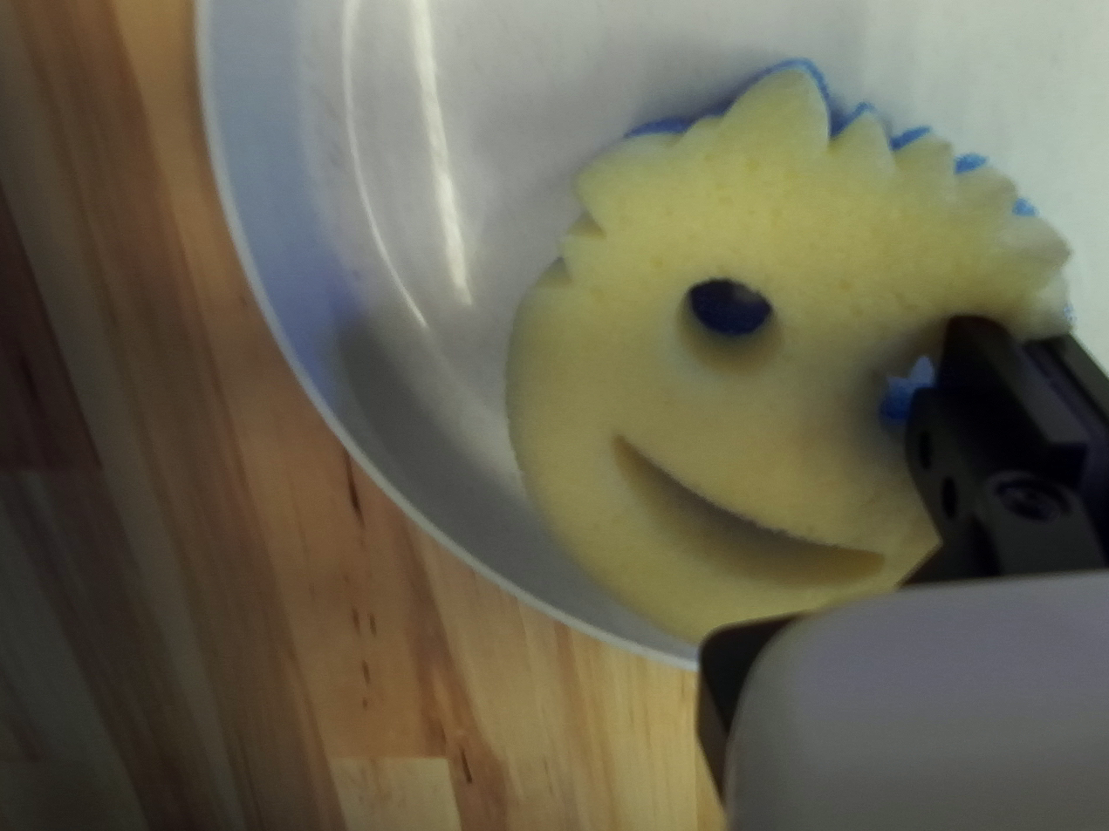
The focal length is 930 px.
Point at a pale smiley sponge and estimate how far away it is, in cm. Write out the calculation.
Pixel: (708, 449)
Endpoints: (615, 593), (889, 141)
Span in the image = √((889 − 615)² + (593 − 141)²) = 529 px
Real span ≈ 9.5 cm
Depth = focal length × real span ÷ span in the image = 930 × 9.5 ÷ 529 = 16.7 cm
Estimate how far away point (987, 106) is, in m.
0.176
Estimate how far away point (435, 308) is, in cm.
19.8
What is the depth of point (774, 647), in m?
0.079
